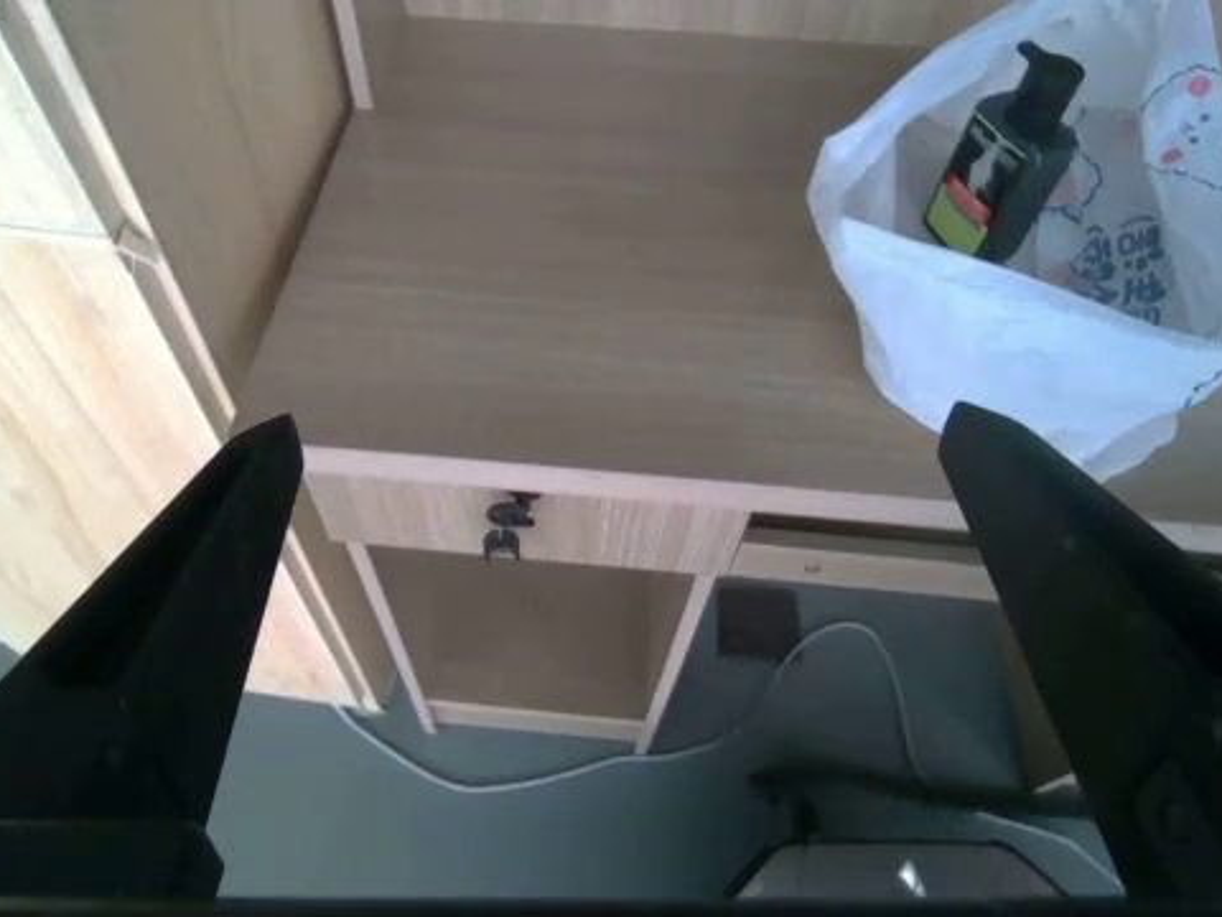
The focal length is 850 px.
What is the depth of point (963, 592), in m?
0.607
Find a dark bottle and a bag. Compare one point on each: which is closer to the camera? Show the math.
Dark bottle: at (1017, 143), depth ≈ 50.9 cm
Bag: at (1085, 334), depth ≈ 42.5 cm
Compare the depths: 42.5 < 50.9
Closer to the camera: bag
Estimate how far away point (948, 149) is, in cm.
59.2
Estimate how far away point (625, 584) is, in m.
1.103
